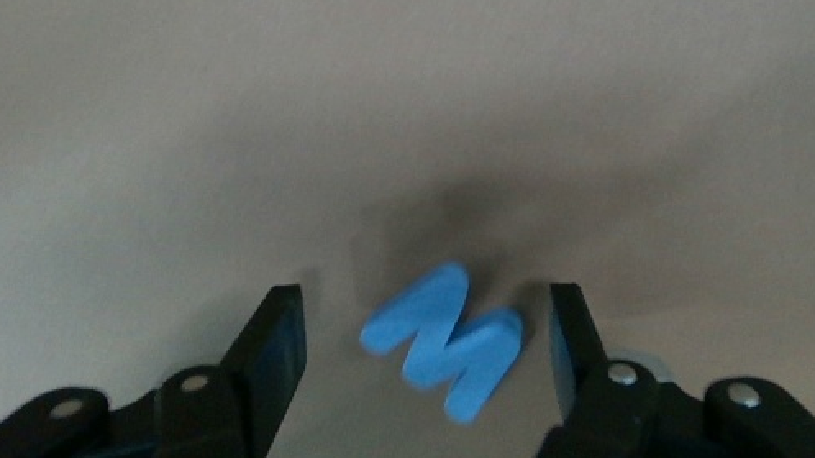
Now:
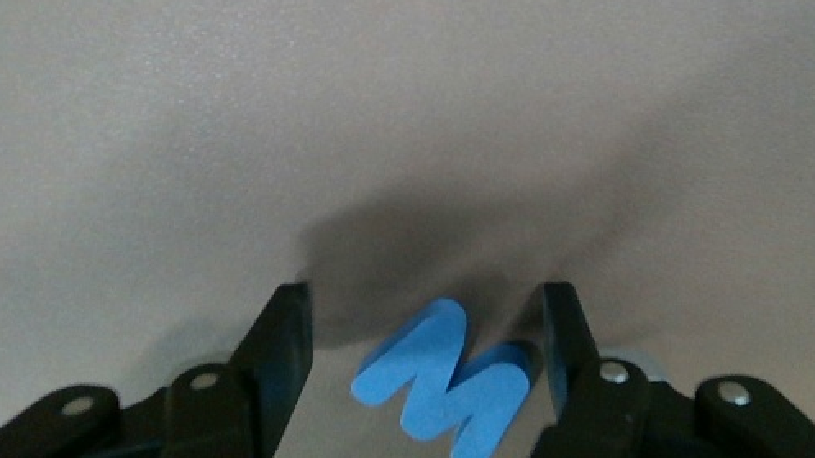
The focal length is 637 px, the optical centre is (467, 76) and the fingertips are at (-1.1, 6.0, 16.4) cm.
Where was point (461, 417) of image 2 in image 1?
[457, 369]
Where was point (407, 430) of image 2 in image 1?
[407, 380]
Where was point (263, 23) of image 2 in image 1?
[301, 7]
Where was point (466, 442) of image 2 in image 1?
[460, 392]
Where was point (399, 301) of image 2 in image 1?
[407, 261]
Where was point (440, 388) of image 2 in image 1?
[439, 343]
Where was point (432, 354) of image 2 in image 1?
[435, 315]
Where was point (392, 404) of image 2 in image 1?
[396, 355]
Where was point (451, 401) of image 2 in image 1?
[449, 355]
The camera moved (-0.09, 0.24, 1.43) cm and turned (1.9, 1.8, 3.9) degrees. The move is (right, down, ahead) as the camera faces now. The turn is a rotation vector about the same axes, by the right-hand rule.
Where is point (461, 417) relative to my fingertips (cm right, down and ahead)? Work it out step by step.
In image 1: (457, 369)
Lens distortion: small
With the camera's turn undone = (457, 369) rotated by (-1.9, -1.8, -3.9) degrees = (458, 396)
Shift in y = 396 − 417 = -21 px
Pixels from centre = 396 − 76 = 320 px
Depth = (focal length × move down − pixels from centre × move ahead) / shift = (637 × 0.24 − 320 × 1.43) / (-21) = (152.88 − 457.6) / (-21) = -304.72 / (-21) = 14.5 cm
Right of the camera = (x − centre x) × depth / focal length = (461 − 467) × 14.5 / 637 = -0.1 cm
Down from the camera = (y − centre y) × depth / focal length = (417 − 76) × 14.5 / 637 = 7.8 cm
Offset = (right, down, depth) − fingertips = (-0.1, 7.8, 14.5) − (-1.1, 6.0, 16.4) = (1.0, 1.8, -1.9) cm
Between the fingers? maybe
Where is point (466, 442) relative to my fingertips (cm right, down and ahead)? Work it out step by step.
In image 1: (460, 392)
Lens distortion: small
With the camera's turn undone = (460, 392) rotated by (-1.9, -1.8, -3.9) degrees = (462, 419)
Shift in y = 419 − 442 = -23 px
Pixels from centre = 419 − 76 = 343 px
Depth = (focal length × move down − pixels from centre × move ahead) / shift = (637 × 0.24 − 343 × 1.43) / (-23) = (152.88 − 490.49) / (-23) = -337.61 / (-23) = 14.7 cm
Right of the camera = (x − centre x) × depth / focal length = (466 − 467) × 14.7 / 637 = 0.0 cm
Down from the camera = (y − centre y) × depth / focal length = (442 − 76) × 14.7 / 637 = 8.4 cm
Offset = (right, down, depth) − fingertips = (0.0, 8.4, 14.7) − (-1.1, 6.0, 16.4) = (1.1, 2.4, -1.7) cm
Between the fingers? no
